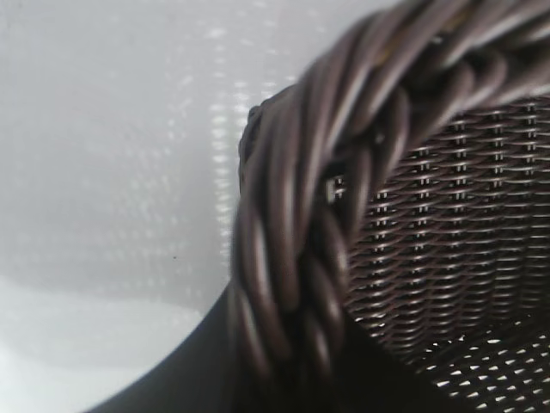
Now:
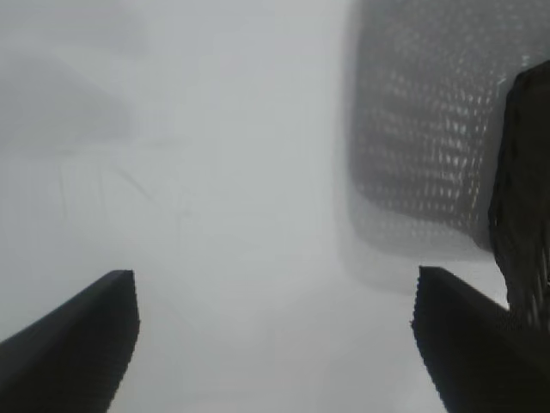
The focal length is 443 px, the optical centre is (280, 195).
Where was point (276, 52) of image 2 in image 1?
out of view
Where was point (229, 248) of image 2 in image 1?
out of view
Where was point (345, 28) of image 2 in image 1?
out of view
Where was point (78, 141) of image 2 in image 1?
out of view
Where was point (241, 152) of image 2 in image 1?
out of view
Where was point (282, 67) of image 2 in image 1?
out of view
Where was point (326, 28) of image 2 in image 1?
out of view
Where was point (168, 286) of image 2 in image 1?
out of view
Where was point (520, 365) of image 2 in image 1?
on the gripper
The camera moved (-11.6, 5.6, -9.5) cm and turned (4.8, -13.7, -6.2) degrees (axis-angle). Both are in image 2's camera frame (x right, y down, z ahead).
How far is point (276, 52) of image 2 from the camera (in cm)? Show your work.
In image 1: out of view, so can't triangulate
Estimated depth ≈ 28.1 cm
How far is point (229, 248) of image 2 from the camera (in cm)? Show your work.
In image 1: out of view, so can't triangulate
Estimated depth ≈ 30.6 cm
